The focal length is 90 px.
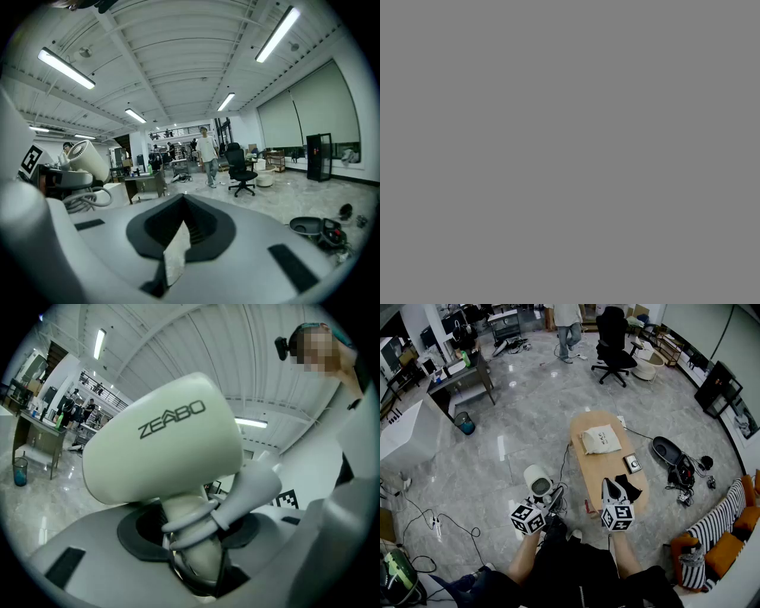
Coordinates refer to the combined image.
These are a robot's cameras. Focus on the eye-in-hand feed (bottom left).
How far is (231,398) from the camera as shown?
1.713 m

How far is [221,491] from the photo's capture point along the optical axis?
3054mm

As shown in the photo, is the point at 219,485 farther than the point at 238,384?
Yes

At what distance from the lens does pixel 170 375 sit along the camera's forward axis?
1.626 metres

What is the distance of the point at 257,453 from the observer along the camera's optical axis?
2.862 m

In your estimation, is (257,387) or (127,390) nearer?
(257,387)

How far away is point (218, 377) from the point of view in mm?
1347

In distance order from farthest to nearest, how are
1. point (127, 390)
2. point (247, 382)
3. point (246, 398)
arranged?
1. point (127, 390)
2. point (246, 398)
3. point (247, 382)

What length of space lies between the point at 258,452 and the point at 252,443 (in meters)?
0.421

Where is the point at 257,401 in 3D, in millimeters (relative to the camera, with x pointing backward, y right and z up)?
(-1437, 1410, 1085)

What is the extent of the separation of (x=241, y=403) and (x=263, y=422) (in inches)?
25.31

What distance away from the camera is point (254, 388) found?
121.6cm

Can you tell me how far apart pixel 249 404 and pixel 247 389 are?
36.0cm

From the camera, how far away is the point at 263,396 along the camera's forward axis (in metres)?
1.269

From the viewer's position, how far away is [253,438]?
9.356 feet

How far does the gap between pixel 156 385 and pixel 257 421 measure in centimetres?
270.6

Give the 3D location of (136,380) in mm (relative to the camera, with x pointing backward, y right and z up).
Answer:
(-2024, -1628, 2246)
